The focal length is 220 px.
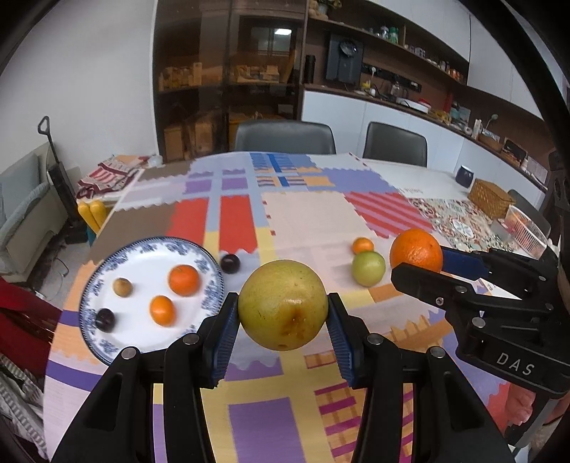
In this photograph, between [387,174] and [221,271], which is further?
[387,174]

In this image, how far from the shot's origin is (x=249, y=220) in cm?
38.8

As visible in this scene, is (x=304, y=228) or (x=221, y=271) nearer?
(x=221, y=271)

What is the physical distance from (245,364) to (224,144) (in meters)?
1.258

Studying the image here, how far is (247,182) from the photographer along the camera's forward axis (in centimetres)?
50.6

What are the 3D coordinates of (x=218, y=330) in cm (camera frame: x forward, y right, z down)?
(8.6, -2.7, 3.8)

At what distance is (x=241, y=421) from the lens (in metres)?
0.153

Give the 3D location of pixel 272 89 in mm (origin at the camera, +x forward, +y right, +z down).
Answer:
(1102, -61, -930)

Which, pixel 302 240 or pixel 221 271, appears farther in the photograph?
pixel 302 240

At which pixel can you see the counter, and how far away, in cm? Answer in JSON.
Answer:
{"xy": [356, 97], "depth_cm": 101.1}

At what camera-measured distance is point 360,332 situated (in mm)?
87

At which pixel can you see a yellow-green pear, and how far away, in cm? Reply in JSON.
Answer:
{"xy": [283, 305], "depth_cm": 9.3}

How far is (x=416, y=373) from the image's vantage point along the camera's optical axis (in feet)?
0.203

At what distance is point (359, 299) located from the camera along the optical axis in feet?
0.895

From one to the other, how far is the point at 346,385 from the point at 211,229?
0.308 m

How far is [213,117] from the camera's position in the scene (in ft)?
3.718

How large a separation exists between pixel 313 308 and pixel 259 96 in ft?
4.543

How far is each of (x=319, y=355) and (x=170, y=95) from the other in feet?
4.571

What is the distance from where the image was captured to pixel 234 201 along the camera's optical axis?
17.09 inches
